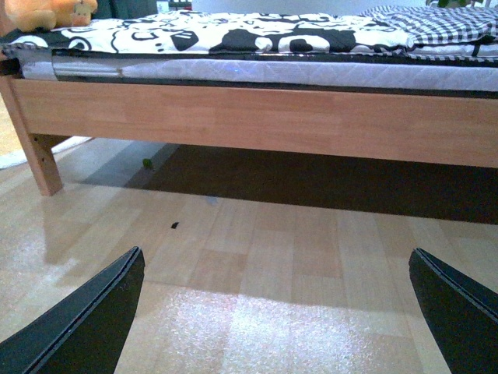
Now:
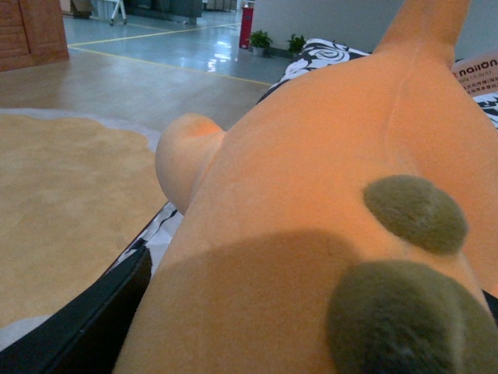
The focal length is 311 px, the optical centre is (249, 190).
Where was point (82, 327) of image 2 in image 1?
on the gripper
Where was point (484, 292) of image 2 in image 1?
on the gripper
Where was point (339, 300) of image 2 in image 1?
out of view
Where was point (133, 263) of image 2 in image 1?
on the gripper
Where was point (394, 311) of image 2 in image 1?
out of view
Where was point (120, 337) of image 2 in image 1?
on the gripper
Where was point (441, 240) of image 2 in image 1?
out of view
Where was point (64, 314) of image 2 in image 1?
on the gripper
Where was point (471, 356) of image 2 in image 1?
on the gripper
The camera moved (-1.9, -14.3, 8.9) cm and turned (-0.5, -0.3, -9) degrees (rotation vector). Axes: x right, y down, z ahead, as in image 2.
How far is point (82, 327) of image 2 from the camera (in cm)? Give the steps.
Same point in image 1: it moves with the camera, so can't triangulate
Depth ~ 6.6 cm
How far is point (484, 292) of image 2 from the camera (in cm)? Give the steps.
Same point in image 1: it moves with the camera, so can't triangulate
Depth ~ 7.3 cm
